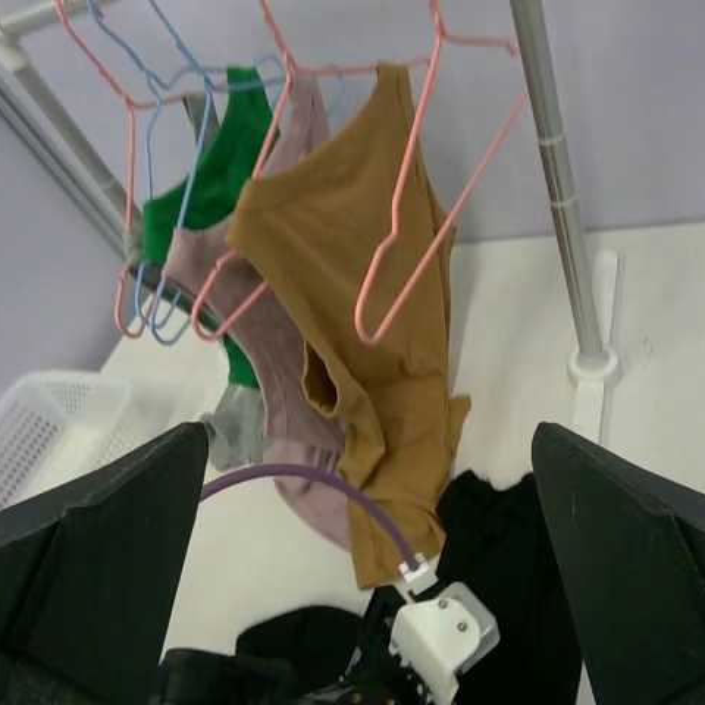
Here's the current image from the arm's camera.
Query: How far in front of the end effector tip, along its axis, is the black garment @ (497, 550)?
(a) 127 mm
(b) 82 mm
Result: (a) 127 mm
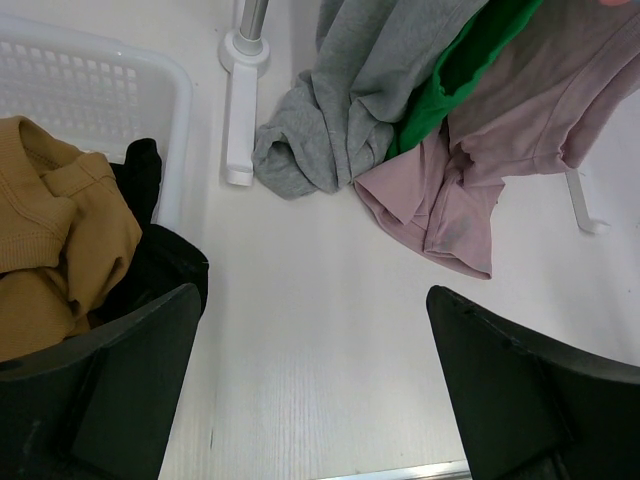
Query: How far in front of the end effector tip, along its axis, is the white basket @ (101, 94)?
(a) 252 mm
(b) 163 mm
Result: (a) 252 mm
